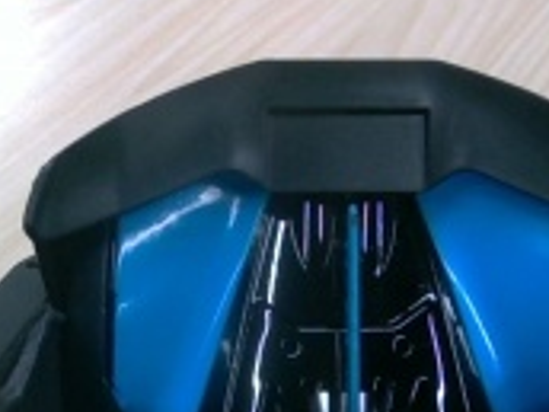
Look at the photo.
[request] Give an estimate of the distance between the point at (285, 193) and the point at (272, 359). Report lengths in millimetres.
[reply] 18mm
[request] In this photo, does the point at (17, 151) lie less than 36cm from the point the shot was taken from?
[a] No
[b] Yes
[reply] b
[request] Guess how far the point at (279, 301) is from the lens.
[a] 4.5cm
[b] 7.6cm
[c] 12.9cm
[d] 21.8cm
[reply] b
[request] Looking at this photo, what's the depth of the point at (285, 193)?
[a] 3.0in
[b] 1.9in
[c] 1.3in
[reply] a
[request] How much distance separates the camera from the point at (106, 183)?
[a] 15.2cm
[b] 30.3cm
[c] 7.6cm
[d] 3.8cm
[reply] c
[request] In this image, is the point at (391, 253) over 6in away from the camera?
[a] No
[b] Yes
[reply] a
